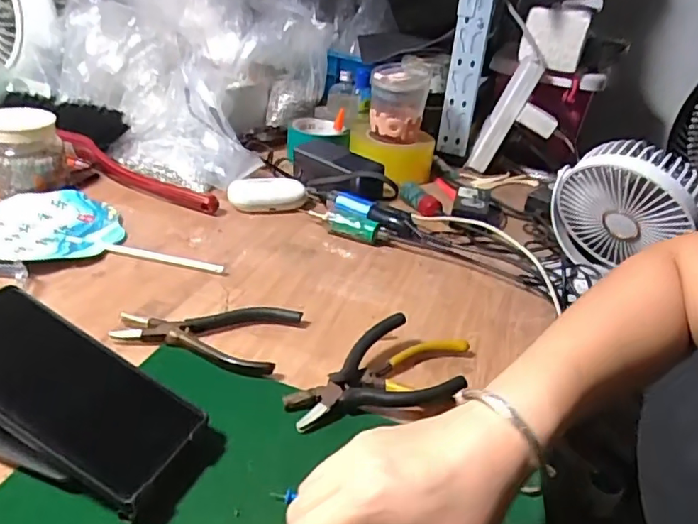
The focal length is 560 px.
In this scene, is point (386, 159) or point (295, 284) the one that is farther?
point (386, 159)

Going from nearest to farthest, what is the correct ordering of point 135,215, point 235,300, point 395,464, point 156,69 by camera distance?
point 395,464, point 235,300, point 135,215, point 156,69

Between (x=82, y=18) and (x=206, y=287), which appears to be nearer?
(x=206, y=287)

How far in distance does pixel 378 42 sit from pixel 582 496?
747mm

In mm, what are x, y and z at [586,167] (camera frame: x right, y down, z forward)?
(234, -93, 537)

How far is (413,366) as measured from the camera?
0.468 m

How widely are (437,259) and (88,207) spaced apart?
1.272ft

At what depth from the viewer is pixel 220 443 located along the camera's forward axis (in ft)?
1.251

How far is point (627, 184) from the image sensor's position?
0.514m

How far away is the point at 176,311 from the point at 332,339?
13.7 centimetres

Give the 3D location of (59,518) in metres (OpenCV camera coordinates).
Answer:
(-0.163, 0.146, 0.329)

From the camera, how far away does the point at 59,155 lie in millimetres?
668

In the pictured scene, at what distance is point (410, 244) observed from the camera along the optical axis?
0.629 metres

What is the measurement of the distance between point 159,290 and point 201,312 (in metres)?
0.054

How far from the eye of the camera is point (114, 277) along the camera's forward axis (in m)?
0.544

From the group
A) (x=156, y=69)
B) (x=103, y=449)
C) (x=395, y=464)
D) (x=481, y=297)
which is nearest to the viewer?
(x=395, y=464)

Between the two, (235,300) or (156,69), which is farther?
(156,69)

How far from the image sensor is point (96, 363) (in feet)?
1.217

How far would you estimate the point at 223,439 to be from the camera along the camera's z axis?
0.385m

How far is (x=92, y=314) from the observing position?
0.493 meters

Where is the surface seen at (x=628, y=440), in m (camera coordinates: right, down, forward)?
(0.228, 0.146, 0.442)

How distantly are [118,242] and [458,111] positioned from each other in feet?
1.737

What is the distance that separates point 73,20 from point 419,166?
52.5 cm
